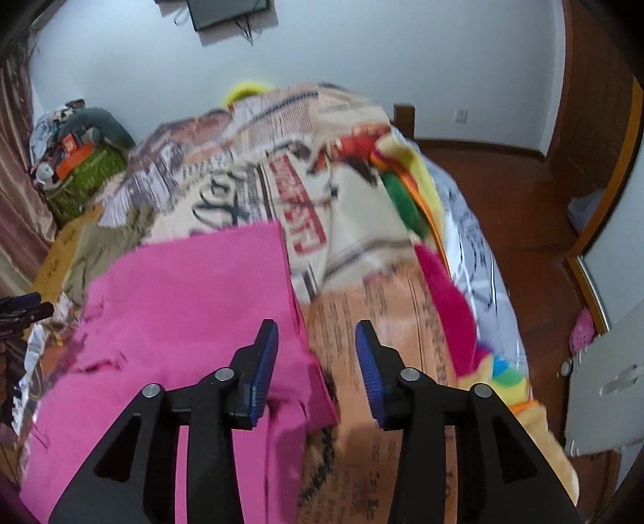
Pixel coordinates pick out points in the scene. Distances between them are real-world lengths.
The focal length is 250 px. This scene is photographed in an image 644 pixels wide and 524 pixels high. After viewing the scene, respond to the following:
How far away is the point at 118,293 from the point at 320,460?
0.296 metres

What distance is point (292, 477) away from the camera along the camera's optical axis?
0.411 ft

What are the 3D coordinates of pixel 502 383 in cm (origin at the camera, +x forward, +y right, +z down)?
(15.7, 16.8, 10.3)

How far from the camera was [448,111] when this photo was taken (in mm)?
1157

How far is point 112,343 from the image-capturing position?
19.3cm

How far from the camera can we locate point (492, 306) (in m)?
0.214

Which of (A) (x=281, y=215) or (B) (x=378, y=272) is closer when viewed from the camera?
(B) (x=378, y=272)

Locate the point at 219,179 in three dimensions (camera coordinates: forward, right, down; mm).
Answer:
(353, -149, -137)

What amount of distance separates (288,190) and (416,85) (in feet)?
4.380

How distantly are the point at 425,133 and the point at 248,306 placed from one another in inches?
62.36

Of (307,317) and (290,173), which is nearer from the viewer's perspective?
(307,317)

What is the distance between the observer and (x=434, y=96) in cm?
109.2

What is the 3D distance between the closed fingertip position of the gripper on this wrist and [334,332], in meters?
0.091

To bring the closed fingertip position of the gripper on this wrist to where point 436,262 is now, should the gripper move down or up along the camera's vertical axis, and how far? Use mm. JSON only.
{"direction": "up", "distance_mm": 42}

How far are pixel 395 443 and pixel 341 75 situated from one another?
1.463 m

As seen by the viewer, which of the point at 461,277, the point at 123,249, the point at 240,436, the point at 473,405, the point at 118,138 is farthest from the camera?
the point at 118,138

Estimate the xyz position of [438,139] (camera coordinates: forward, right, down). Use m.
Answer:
(1.316, 0.801, -0.830)

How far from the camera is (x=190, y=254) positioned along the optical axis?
25.7 centimetres

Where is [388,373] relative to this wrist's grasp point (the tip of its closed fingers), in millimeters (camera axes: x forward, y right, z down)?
(-52, 24, 0)

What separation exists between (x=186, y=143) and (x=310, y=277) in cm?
54.7

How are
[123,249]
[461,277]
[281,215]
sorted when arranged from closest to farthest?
[461,277], [281,215], [123,249]

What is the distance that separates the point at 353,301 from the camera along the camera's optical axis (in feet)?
0.707

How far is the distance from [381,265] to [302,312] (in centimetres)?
9.1

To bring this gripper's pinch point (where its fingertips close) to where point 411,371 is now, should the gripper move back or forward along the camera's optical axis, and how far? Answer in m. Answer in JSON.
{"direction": "back", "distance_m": 0.053}

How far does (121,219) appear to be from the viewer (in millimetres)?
462

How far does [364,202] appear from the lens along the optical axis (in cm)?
25.4

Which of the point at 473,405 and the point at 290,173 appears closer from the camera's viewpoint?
the point at 473,405
